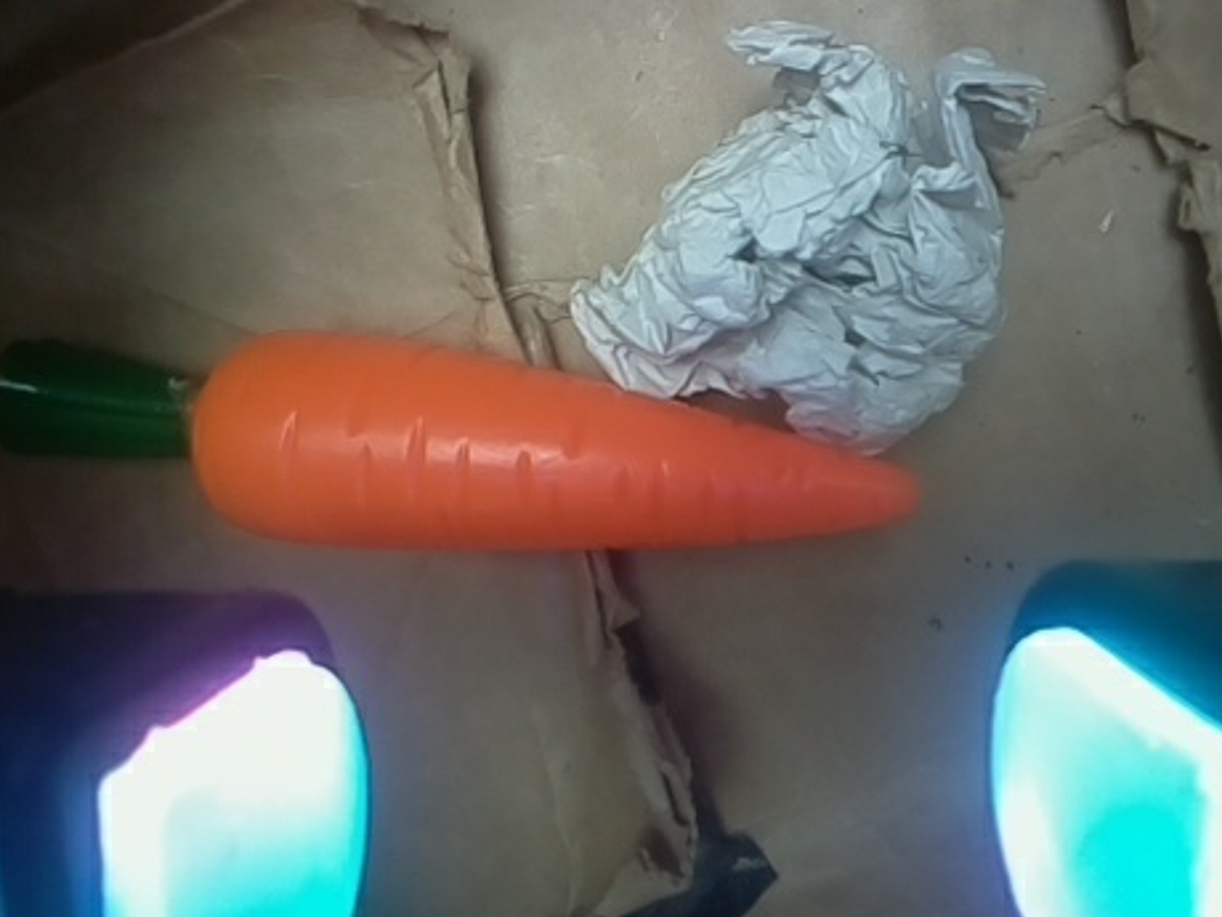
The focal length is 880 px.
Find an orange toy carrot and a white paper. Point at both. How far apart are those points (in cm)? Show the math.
Orange toy carrot: at (540, 445), depth ≈ 10.4 cm
White paper: at (814, 261), depth ≈ 9.7 cm
Difference in the image plane ≈ 3.8 cm
Depth difference = 10.4 - 9.7 = 0.7 cm
Distance = √(difference in the image plane² + depth difference²) = √(3.8² + 0.7²) = 3.9 cm
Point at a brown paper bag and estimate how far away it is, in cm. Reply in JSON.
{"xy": [155, 115], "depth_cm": 12.5}
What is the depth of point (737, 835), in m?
0.136
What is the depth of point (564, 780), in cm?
13.4
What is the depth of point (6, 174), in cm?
12.5
